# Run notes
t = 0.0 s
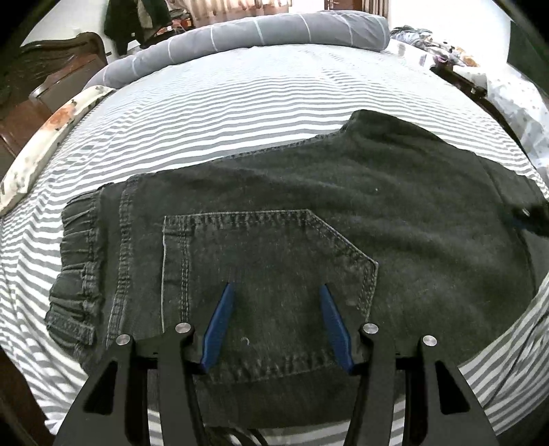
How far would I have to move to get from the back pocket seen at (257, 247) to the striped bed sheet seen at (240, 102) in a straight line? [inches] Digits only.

9

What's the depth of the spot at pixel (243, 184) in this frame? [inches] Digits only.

6

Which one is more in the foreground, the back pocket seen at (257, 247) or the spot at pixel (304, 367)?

spot at pixel (304, 367)

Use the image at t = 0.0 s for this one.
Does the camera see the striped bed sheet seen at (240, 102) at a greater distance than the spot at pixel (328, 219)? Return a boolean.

True

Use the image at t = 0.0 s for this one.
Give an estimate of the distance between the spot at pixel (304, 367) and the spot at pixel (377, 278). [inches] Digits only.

3

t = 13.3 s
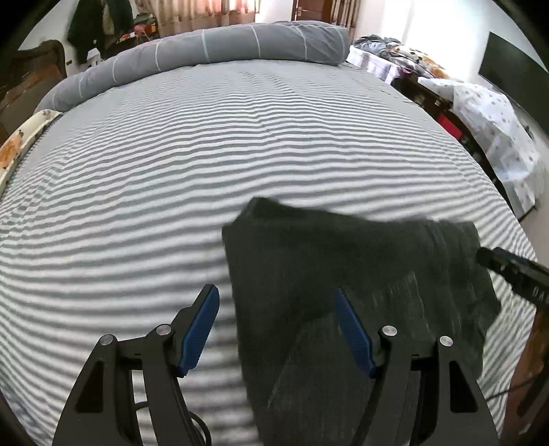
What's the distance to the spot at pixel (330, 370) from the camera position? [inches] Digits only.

5

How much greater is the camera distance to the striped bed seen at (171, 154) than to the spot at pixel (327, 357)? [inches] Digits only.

5

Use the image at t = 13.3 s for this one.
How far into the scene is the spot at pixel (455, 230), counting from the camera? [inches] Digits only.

8

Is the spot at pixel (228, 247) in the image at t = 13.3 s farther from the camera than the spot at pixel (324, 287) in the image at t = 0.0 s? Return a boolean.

True

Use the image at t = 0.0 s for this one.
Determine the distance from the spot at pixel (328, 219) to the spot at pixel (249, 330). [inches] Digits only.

4

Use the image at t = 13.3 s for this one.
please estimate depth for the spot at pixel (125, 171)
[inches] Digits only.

9

